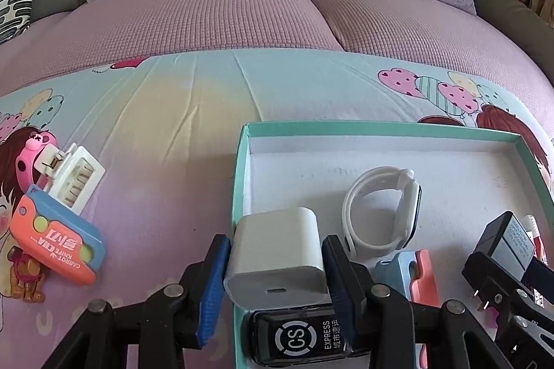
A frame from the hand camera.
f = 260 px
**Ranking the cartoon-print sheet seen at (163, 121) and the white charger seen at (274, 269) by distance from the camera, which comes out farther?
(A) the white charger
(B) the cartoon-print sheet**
(B)

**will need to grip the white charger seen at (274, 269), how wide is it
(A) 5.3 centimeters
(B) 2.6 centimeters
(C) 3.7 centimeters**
(C)

